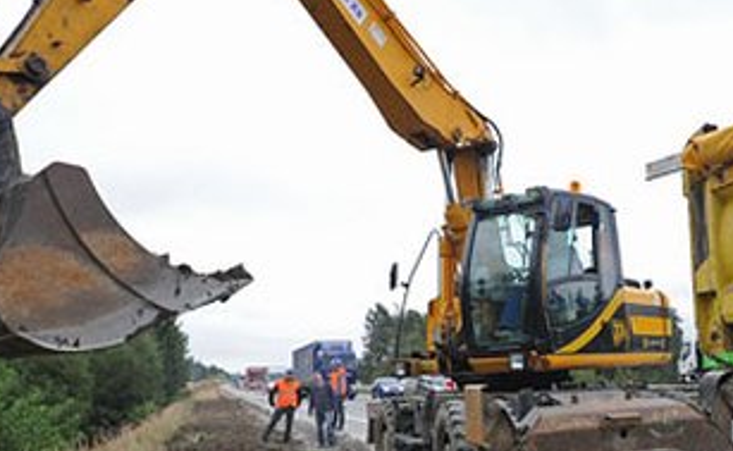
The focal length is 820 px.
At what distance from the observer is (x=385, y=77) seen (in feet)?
25.8

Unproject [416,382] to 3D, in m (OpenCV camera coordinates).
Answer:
(0.61, 1.83, 9.53)

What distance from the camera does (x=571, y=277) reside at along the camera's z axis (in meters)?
7.67

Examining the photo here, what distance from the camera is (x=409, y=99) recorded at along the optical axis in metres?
8.01

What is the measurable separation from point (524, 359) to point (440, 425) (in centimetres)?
100

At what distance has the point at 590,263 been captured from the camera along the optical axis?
308 inches

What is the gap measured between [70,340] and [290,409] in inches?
604

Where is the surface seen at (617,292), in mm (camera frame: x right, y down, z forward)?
(2450, 652, 7739)

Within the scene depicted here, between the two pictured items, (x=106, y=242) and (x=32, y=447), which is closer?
(x=106, y=242)

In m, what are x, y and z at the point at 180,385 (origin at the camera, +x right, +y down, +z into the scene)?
(-12.43, 11.17, 59.78)

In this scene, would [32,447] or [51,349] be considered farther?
[32,447]

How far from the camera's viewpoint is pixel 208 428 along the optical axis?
2502cm

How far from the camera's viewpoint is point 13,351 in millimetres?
4050

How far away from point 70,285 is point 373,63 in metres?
4.22

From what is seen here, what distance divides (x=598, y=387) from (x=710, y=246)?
353cm

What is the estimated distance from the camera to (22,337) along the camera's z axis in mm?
3954

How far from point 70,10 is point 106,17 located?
0.72ft

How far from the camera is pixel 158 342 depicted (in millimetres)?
42962

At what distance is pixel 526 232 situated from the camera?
765 centimetres

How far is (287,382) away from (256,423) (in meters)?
8.82
